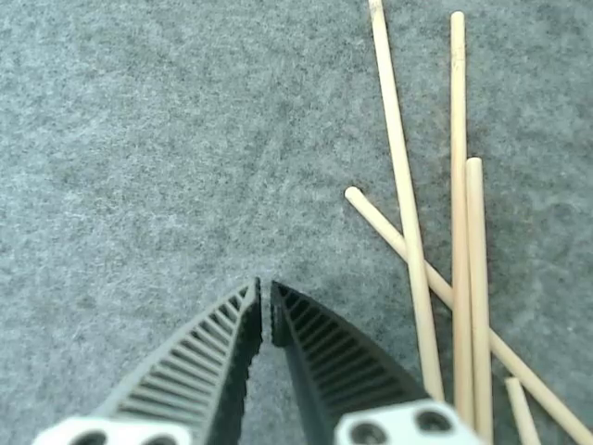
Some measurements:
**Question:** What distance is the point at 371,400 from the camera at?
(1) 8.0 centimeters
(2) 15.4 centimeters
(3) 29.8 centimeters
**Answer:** (1) 8.0 centimeters

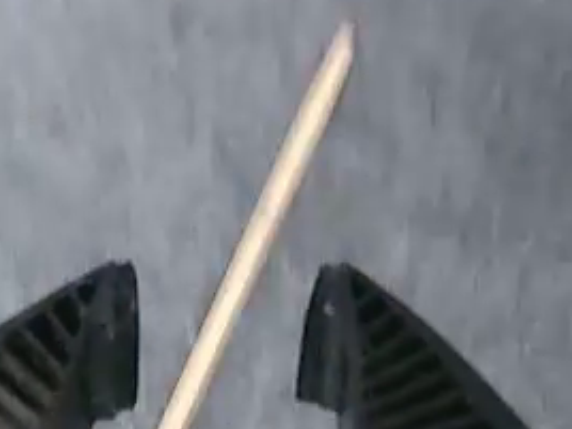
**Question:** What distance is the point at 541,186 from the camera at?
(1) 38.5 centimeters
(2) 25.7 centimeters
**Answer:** (2) 25.7 centimeters

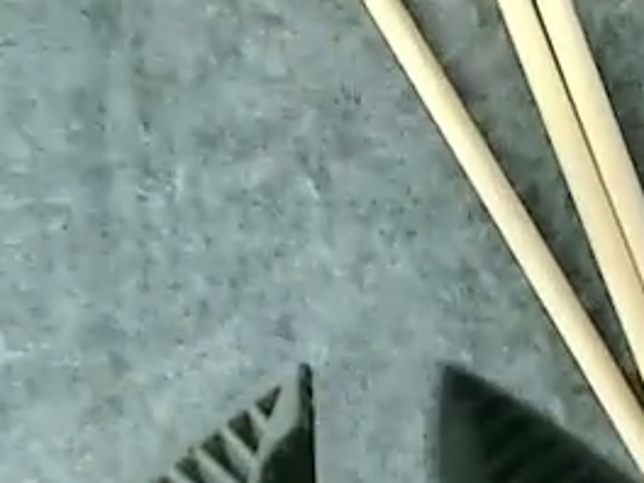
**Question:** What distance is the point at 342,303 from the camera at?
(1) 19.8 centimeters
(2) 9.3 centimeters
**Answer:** (1) 19.8 centimeters

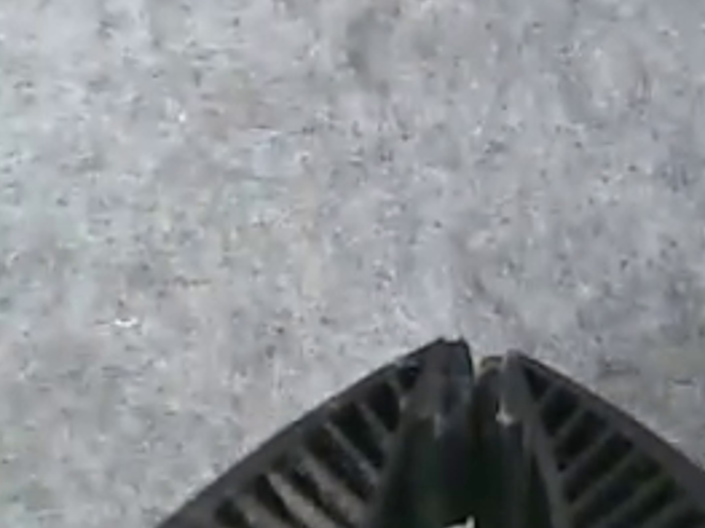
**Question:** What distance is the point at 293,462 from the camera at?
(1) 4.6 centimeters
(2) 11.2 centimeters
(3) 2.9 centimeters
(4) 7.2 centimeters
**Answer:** (2) 11.2 centimeters

